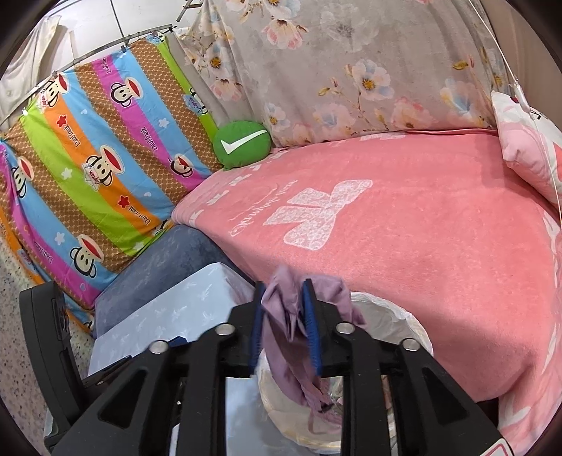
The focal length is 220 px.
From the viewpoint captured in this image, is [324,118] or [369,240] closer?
[369,240]

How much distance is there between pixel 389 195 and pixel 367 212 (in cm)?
7.3

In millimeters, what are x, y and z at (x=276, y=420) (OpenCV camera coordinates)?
(-9, 247, 214)

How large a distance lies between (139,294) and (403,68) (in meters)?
1.28

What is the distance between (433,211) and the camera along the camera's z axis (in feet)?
1.15

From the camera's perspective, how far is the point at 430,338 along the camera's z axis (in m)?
0.24

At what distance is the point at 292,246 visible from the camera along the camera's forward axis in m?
0.46

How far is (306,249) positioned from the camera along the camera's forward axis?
434 mm

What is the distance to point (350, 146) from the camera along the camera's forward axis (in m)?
0.79

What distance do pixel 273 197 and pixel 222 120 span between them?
86.4cm

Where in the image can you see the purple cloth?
[285, 309]

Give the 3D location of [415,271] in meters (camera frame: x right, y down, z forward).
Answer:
(0.202, 0.054, 0.286)

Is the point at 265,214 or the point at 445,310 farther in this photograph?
the point at 265,214

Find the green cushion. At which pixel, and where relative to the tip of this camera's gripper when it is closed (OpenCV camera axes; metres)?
[242,145], offset (-0.233, -0.570, 1.052)

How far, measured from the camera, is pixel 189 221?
939 mm

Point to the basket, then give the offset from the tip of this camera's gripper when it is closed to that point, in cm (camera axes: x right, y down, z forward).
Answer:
[404, 316], offset (17.3, 7.8, 13.2)

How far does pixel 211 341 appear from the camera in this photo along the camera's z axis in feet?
0.23

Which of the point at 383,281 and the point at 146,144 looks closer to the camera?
the point at 383,281

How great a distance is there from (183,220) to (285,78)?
2.774 ft

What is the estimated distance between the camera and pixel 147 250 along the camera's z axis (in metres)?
1.02

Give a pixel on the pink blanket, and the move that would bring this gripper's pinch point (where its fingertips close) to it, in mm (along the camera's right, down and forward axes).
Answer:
[421, 228], offset (252, -50, 210)

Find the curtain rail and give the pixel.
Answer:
[108, 45]
